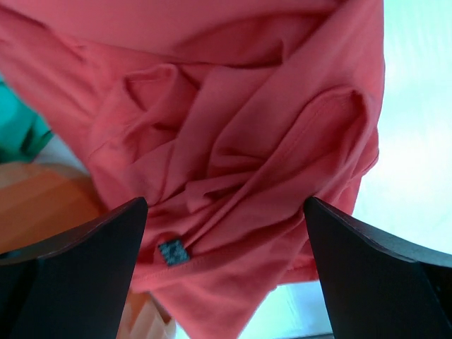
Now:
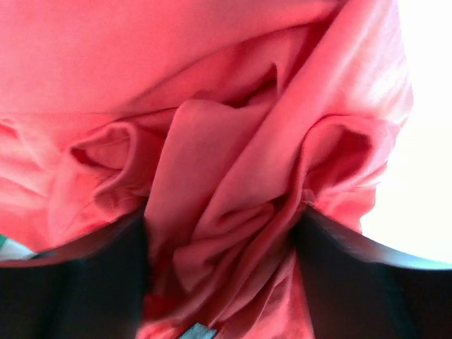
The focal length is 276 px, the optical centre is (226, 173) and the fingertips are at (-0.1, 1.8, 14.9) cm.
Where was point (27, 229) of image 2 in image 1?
[73, 137]
